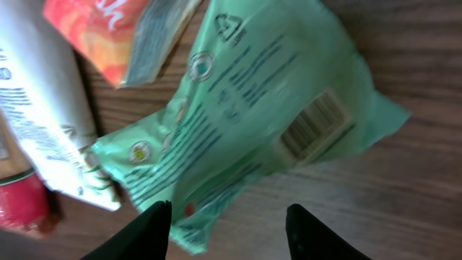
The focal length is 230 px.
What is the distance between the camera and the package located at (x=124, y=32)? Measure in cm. Approximately 9 cm.
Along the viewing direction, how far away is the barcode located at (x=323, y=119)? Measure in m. 0.08 m or so.
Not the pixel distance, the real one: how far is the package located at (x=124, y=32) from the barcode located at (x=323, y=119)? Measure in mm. Straight line: 82 mm.
